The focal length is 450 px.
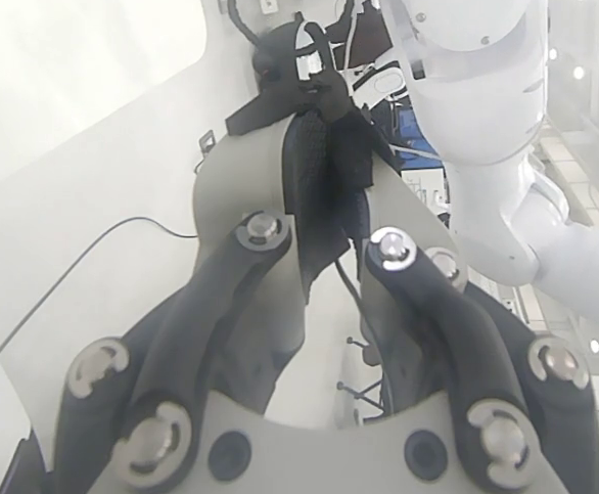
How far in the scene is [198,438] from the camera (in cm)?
7.3

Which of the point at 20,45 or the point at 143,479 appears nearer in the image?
the point at 143,479

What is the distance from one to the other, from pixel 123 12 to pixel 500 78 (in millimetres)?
337

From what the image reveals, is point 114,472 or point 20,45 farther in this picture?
point 20,45

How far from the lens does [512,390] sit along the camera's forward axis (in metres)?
0.071

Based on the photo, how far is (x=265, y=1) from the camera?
2373 millimetres

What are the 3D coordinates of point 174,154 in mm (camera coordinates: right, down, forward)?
(-453, -362, 1690)

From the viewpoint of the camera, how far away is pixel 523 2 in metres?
0.238

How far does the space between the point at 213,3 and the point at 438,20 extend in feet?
6.314

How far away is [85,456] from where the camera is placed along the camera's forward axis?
0.076 m

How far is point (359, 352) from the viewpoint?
4.449m

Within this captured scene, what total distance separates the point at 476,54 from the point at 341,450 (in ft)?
0.939

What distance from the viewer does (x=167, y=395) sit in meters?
0.076

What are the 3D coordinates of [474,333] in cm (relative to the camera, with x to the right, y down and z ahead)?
(2.9, 1.3, 7.7)

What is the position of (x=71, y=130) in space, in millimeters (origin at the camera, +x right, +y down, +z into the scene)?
(-173, -95, 355)

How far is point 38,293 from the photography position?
3.937 ft

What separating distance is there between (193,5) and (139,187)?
42.93 inches

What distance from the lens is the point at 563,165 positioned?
20.491 feet

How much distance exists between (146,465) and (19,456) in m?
0.815
